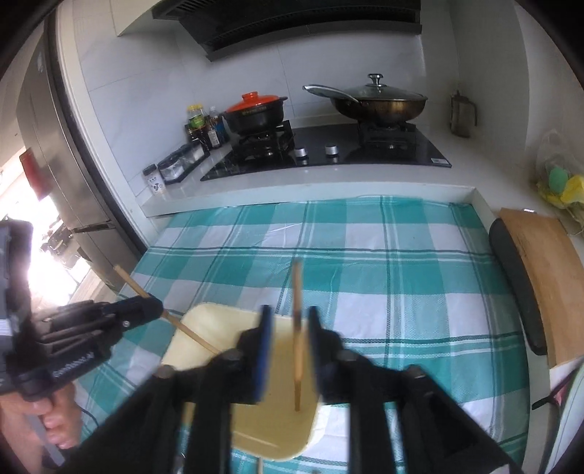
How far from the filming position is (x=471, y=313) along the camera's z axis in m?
0.252

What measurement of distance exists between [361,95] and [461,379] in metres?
0.657

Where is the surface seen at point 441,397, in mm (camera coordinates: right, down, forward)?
(49, 47, 48)

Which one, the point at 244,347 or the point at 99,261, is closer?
the point at 244,347

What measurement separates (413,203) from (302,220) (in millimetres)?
260

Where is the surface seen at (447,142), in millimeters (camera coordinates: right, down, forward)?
(556, -383, 566)

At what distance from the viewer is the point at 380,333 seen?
280 millimetres

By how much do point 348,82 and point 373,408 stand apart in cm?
103.7

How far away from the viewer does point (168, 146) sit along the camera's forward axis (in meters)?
0.780

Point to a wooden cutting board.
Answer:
(544,277)

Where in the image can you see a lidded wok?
[379, 100]

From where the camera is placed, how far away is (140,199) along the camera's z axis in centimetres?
67.9

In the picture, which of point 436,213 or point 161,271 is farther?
point 161,271

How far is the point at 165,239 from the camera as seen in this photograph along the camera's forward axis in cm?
57.8

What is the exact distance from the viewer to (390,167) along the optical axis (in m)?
0.487

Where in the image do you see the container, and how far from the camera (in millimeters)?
(208, 328), 227 millimeters

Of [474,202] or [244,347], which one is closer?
[244,347]

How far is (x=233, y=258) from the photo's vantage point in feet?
1.496

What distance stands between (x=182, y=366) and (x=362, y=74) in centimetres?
107.0

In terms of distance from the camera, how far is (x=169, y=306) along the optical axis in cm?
40.1
